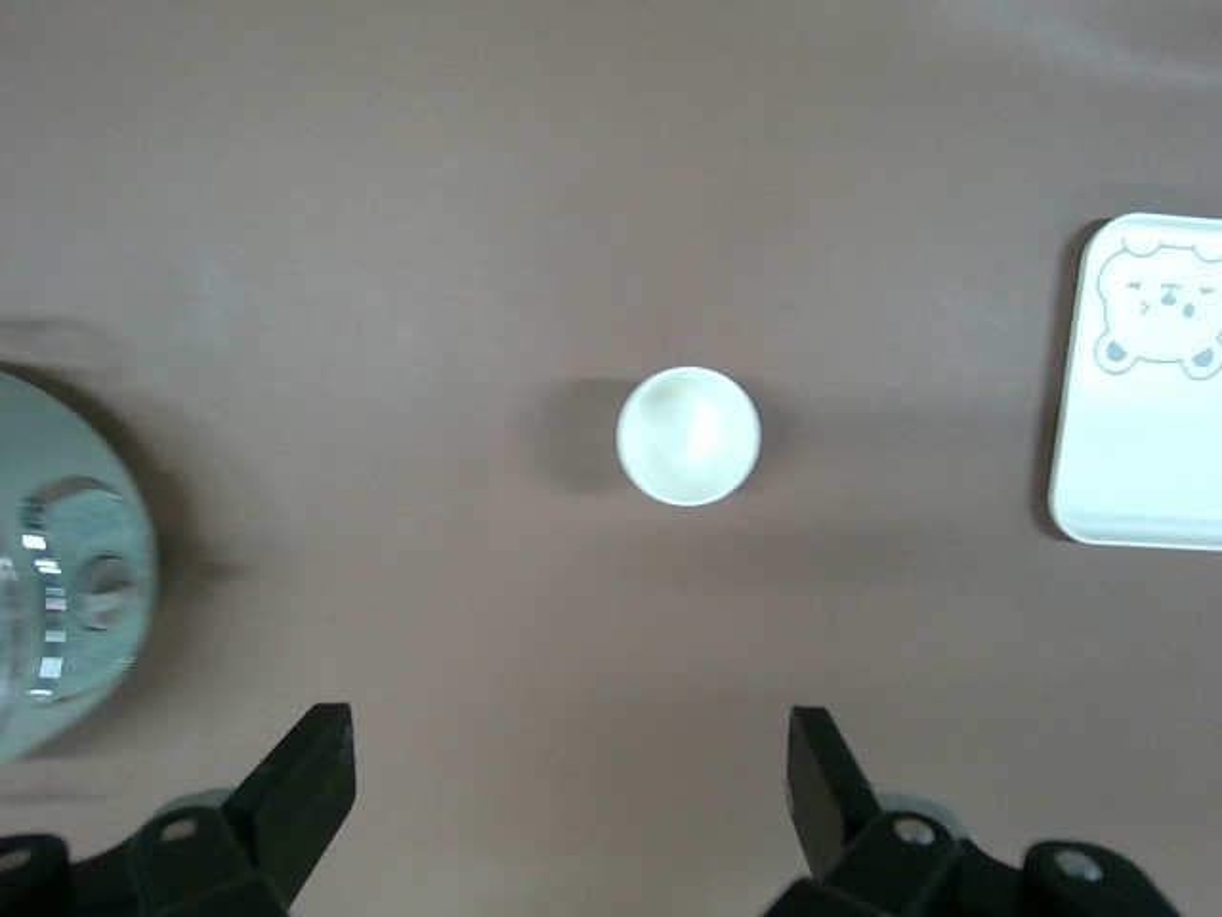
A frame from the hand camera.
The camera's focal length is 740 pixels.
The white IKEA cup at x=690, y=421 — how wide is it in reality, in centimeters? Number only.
7.9
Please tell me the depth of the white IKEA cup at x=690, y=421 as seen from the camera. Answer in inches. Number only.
16.8
